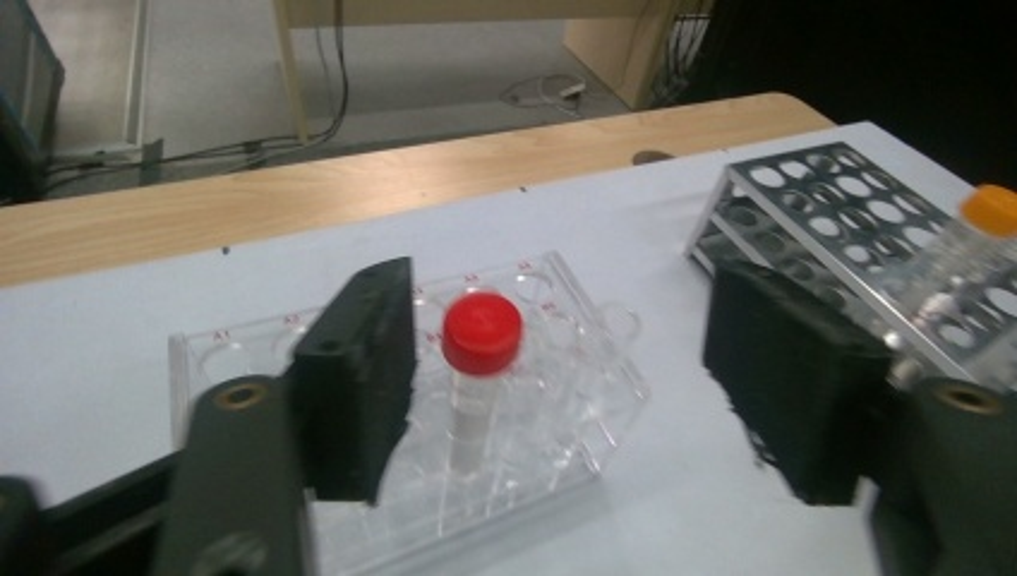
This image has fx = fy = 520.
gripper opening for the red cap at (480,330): 19mm
